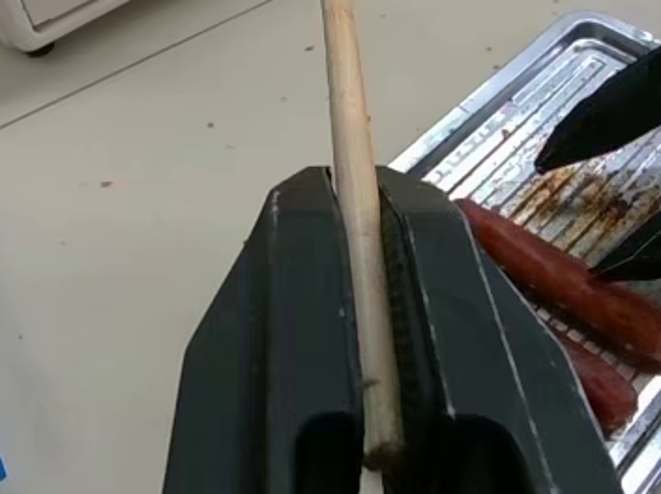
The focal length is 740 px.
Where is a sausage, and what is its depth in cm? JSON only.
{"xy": [555, 279], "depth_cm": 26.5}
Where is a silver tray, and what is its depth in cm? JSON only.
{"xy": [476, 154], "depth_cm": 31.6}
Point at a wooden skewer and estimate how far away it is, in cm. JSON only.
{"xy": [356, 182], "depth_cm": 8.5}
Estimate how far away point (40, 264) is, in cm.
32.0
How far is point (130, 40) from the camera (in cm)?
41.6
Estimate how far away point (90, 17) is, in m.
0.394
